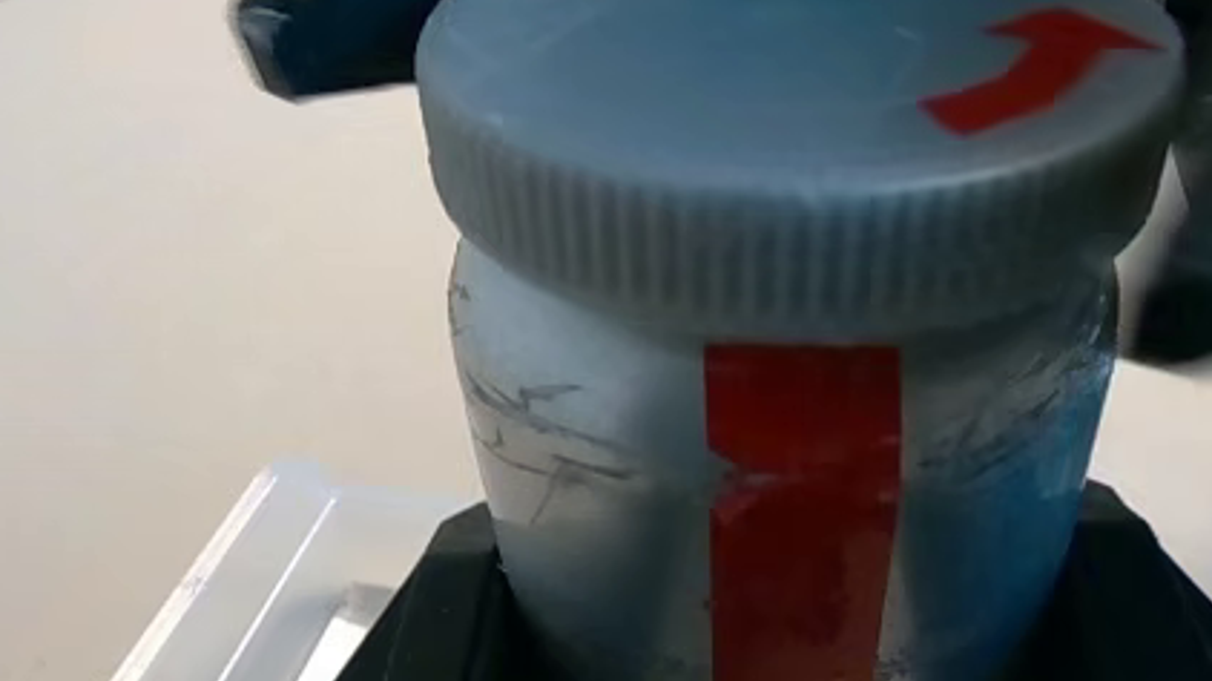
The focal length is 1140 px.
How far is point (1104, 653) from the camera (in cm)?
8.7
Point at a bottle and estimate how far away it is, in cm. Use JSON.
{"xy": [774, 610], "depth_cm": 8.1}
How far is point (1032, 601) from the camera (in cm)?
9.2
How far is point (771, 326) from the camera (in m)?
0.066
